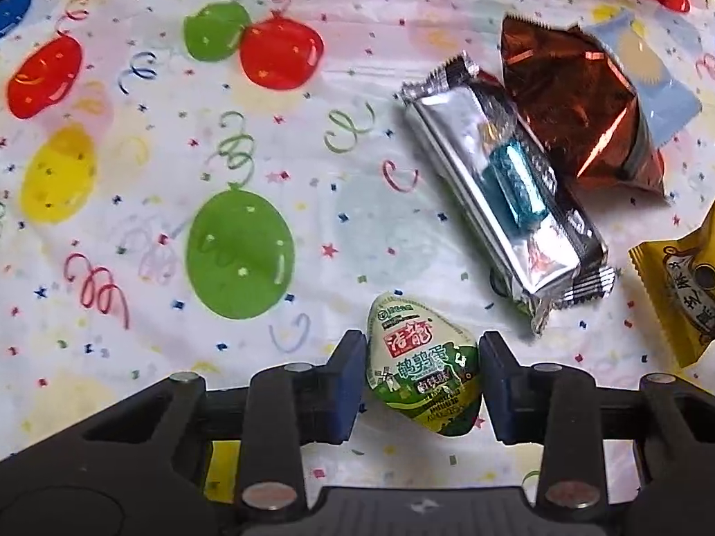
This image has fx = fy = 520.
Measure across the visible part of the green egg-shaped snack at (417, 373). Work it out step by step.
Real span ~ 3.2 cm
Edges: (396, 411), (448, 321)
Span in the image = sqrt((448 - 396)**2 + (411 - 321)**2) = 104 px
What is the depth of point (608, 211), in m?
0.24
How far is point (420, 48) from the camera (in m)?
0.26
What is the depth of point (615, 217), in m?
0.24
